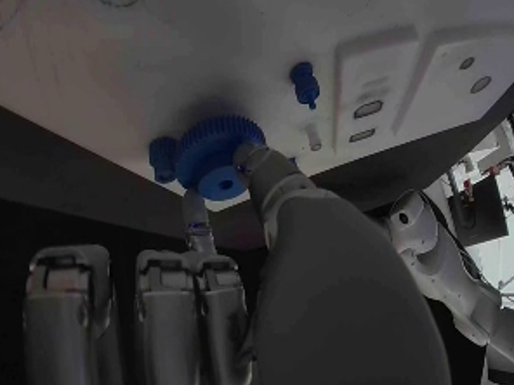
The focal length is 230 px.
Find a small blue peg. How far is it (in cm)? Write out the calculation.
Location: (304, 80)
Edges: (298, 63), (312, 107)
Apparent size = sqrt((312 - 298)**2 + (107 - 63)**2) = 46 px
Physical size ~ 2.3 cm
Depth = focal length * physical size / apparent size = 230 * 2.3 / 46 = 11.5 cm
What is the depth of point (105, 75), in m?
0.090
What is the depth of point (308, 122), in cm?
17.4
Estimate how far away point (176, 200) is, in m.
0.257
